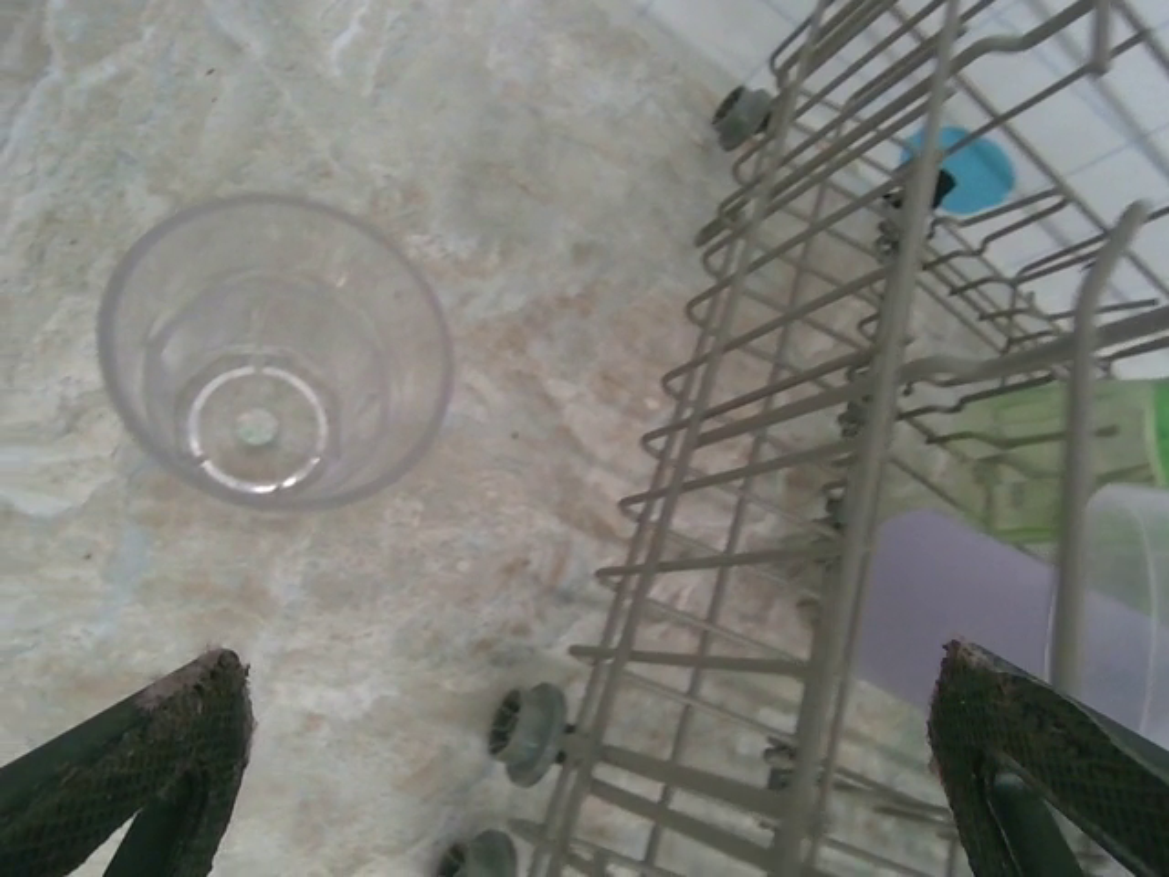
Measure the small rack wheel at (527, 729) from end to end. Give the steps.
Actual size ≈ 3.4 cm
Endpoints: (517, 783), (536, 685)
Size in the image = √((536 − 517)² + (783 − 685)²) = 100 px
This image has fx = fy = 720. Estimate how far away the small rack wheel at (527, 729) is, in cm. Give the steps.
Depth = focal length × actual size / size in the image = 720 × 3.4 / 100 = 24.5 cm
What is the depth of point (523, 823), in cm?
26.8
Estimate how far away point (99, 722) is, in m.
0.072
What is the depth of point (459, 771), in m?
0.262
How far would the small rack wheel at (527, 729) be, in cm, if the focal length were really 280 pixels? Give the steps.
Depth = focal length × actual size / size in the image = 280 × 3.4 / 100 = 9.5 cm
